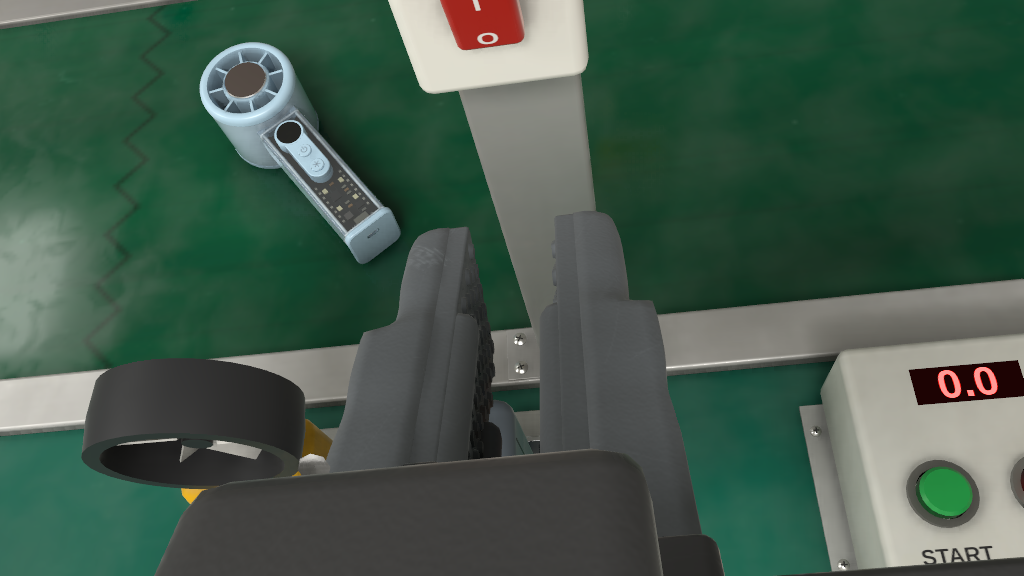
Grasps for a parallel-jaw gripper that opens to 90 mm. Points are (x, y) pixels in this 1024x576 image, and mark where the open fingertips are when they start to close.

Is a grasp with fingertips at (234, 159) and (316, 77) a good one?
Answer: Yes

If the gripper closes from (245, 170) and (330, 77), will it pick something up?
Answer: Yes

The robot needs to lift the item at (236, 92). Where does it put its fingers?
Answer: [[273, 184], [336, 130]]

